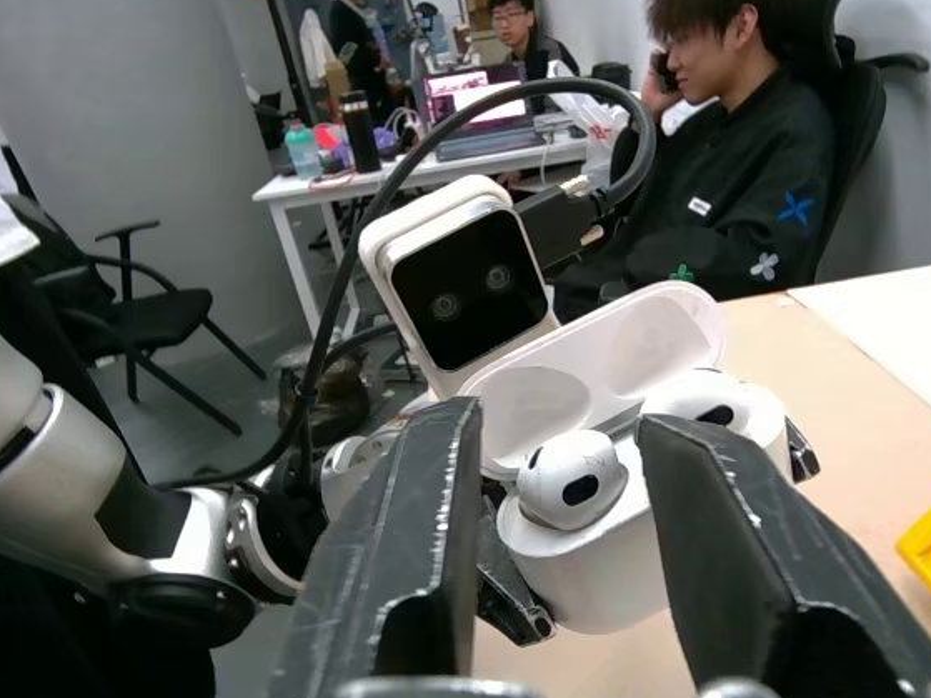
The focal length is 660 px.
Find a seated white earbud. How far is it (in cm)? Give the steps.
Location: (570, 473)
Endpoints: (519, 507), (618, 458)
Apparent size = √((618 − 519)² + (507 − 458)²) = 110 px
Real size ≈ 2.2 cm
Distance = focal length × real size ÷ apparent size = 660 × 2.2 ÷ 110 = 13.2 cm
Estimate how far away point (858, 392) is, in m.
0.514
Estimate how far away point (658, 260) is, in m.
0.971
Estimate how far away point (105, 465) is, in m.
0.294
